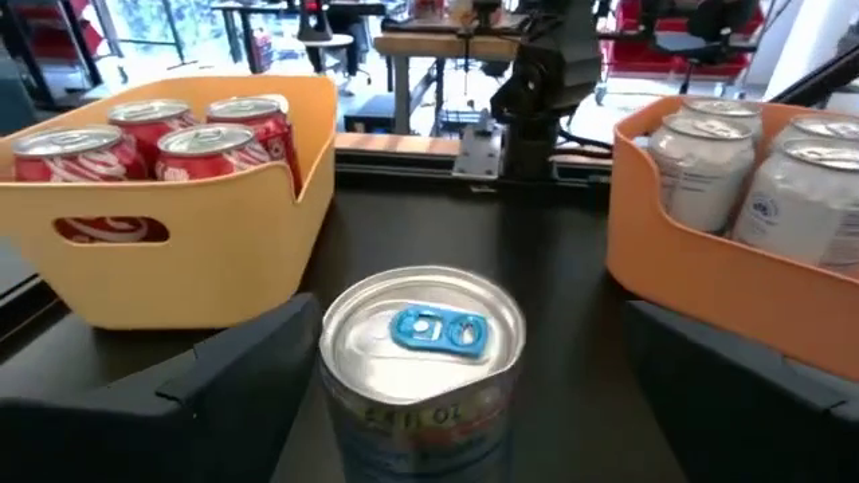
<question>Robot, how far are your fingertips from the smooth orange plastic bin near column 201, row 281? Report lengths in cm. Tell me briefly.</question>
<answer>About 21.7 cm straight-line.</answer>
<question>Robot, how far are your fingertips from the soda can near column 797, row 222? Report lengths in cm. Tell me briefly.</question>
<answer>About 24.4 cm straight-line.</answer>
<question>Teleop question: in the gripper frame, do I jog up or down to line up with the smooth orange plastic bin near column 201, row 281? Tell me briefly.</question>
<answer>Move the gripper down.</answer>
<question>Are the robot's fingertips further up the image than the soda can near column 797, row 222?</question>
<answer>No.</answer>
